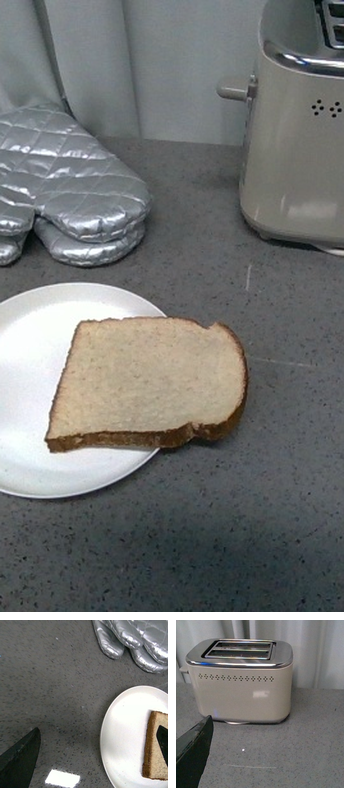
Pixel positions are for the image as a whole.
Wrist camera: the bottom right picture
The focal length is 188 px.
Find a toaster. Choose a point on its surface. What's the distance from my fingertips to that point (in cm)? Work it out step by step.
Where the fingertips would meet: pixel (285, 720), depth ≈ 10.0 cm
Toaster: pixel (240, 685), depth ≈ 42.2 cm
Forward = object depth − fingertip depth = 42.2 − 10.0 = 32.2 cm
Right of the fingertips ≈ -7.6 cm
Down from the fingertips ≈ -0.6 cm
Straight-line distance = √(forward² + right² + down²) = √(32.2² + (-7.6)² + (-0.6)²) = 33.1 cm
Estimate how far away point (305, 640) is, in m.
0.572
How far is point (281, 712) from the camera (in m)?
0.469
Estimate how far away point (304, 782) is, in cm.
35.8
